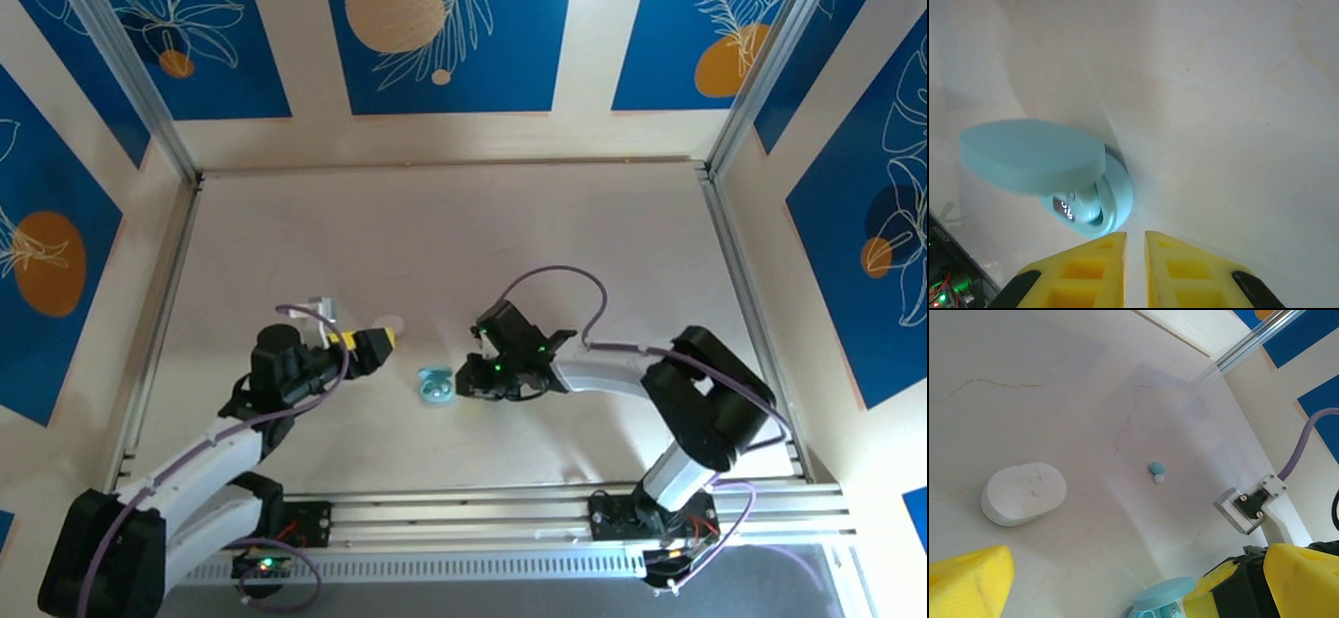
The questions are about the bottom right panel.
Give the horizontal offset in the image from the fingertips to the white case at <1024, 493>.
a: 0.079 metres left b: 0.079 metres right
a
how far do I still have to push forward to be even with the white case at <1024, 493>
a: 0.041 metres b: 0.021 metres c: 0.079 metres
c
